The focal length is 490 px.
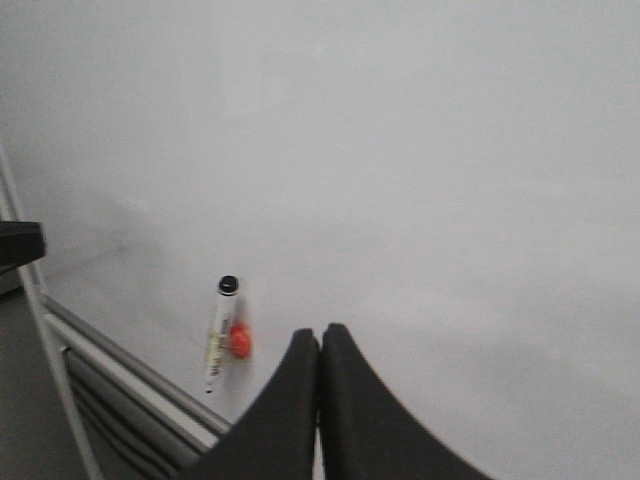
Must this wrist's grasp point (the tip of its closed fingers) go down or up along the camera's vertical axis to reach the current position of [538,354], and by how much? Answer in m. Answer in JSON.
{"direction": "down", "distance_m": 0.028}

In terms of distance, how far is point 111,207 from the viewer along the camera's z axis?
48.9 cm

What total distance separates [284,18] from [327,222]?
11.7 centimetres

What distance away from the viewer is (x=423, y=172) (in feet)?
0.80

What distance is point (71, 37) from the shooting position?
0.43m

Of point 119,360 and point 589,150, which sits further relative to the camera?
point 119,360

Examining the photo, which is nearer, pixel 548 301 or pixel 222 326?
pixel 548 301

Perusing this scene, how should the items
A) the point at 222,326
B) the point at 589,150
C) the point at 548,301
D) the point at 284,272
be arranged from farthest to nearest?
the point at 222,326
the point at 284,272
the point at 548,301
the point at 589,150

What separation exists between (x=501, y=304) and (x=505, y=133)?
84 mm

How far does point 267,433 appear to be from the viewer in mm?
72

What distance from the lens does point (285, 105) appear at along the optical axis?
0.950 feet

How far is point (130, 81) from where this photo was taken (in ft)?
1.28

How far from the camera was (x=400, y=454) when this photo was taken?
6.6 centimetres

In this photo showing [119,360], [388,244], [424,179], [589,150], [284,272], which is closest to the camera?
[589,150]

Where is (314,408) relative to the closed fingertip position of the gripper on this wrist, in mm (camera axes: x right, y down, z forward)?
(-2, -2, -35)

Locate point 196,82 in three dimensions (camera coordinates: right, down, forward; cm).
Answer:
(-8.8, -10.1, 33.8)

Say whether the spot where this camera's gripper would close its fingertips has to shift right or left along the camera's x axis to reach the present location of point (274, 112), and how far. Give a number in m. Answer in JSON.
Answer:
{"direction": "left", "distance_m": 0.031}

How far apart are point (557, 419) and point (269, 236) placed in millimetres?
202

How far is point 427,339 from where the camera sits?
0.918 ft

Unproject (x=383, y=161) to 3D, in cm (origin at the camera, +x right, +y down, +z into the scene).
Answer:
(3.1, -3.6, 25.7)

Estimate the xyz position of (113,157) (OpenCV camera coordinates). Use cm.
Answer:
(-19.2, -6.6, 44.9)

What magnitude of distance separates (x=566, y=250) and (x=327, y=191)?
0.13 m

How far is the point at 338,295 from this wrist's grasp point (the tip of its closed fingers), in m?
0.20

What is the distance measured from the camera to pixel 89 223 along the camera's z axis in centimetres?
54.2

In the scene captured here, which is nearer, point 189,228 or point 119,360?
point 189,228

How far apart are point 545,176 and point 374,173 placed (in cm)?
8.7

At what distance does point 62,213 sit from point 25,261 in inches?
11.11
